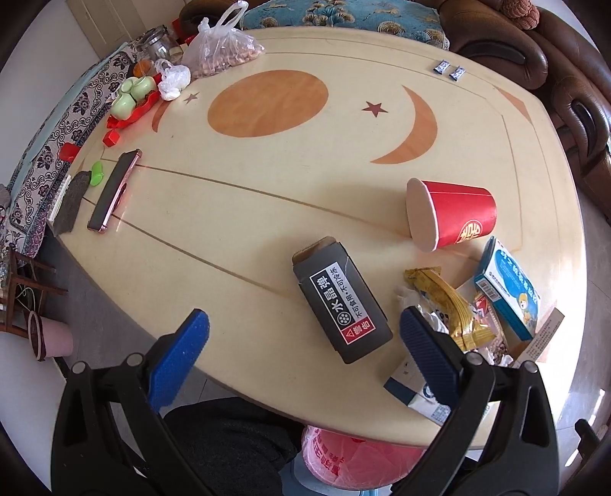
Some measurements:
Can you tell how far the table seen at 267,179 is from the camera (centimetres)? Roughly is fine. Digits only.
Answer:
27
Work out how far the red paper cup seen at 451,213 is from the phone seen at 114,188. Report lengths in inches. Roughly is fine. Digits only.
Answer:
19
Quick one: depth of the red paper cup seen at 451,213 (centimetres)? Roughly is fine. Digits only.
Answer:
17
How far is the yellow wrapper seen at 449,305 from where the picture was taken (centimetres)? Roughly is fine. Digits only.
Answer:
14
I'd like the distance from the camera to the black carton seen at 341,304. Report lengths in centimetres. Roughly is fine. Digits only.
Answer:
19
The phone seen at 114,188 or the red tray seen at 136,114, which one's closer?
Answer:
phone
